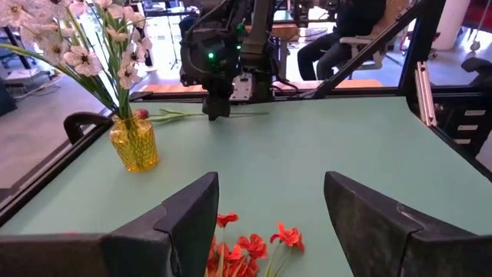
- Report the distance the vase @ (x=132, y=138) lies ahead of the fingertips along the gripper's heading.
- 29.8cm
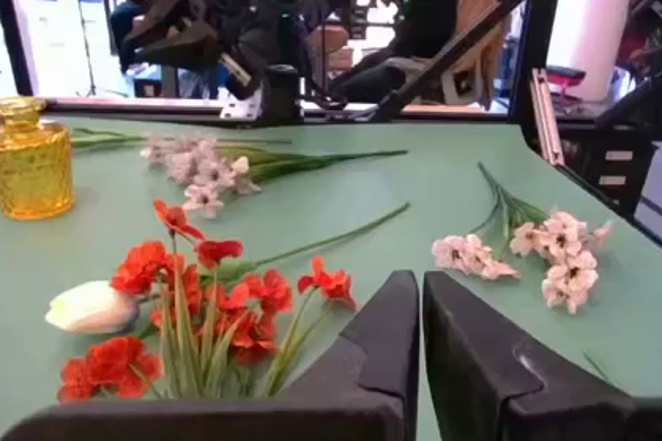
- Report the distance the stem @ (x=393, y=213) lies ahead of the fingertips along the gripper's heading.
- 38.2cm
